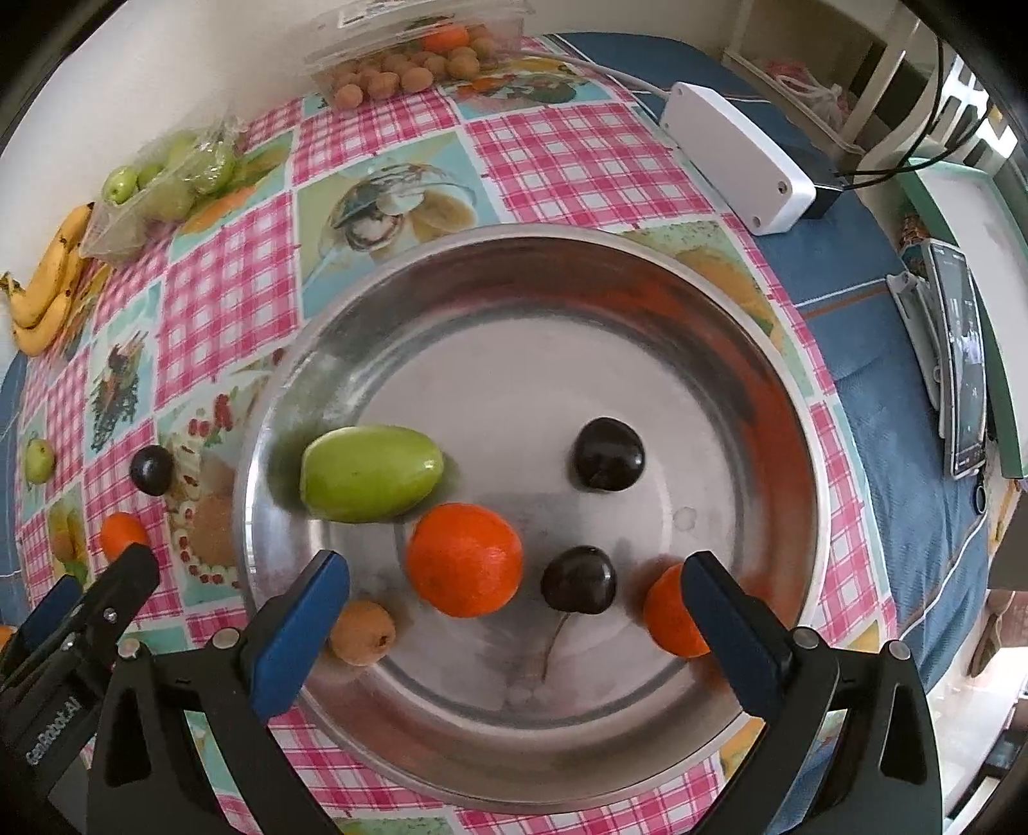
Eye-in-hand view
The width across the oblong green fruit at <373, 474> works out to 3.5 cm.
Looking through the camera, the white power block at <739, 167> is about 16.0 cm away.
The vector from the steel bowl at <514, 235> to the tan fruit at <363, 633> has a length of 16.5 cm.
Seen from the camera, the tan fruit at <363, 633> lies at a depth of 12.7 cm.
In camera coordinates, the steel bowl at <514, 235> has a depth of 14.3 cm.
